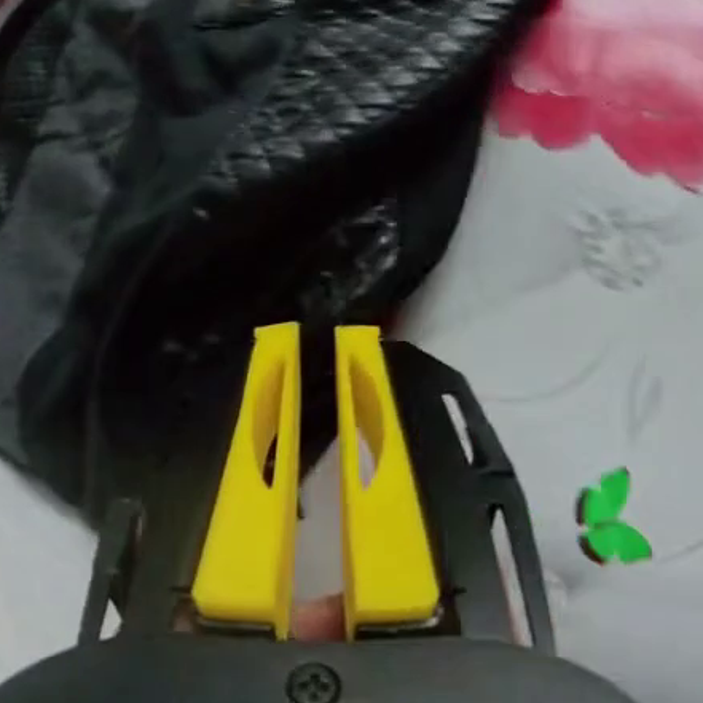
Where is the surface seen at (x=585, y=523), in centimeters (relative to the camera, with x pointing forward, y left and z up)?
(18.9, -11.2, -8.0)

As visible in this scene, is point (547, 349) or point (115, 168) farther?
point (115, 168)

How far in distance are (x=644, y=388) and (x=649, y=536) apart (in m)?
0.069

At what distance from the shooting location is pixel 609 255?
20.0 centimetres

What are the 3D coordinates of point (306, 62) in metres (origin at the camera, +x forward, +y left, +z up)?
(0.228, 0.022, 0.168)

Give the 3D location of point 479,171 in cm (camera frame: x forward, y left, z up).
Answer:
(22.7, -7.1, 9.6)

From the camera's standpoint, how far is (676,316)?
186 millimetres

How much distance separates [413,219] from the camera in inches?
8.74

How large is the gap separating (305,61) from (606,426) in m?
0.253

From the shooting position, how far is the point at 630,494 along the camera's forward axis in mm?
184

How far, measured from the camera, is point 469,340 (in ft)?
0.726

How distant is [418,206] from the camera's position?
0.223 metres

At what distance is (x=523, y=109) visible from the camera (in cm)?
21.8

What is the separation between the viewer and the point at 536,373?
208mm

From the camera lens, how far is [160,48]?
30.0 centimetres

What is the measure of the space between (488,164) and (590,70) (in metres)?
0.087

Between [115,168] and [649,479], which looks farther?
[115,168]

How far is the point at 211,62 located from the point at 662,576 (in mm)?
420

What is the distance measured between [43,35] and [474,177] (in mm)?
543

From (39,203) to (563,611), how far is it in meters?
0.502
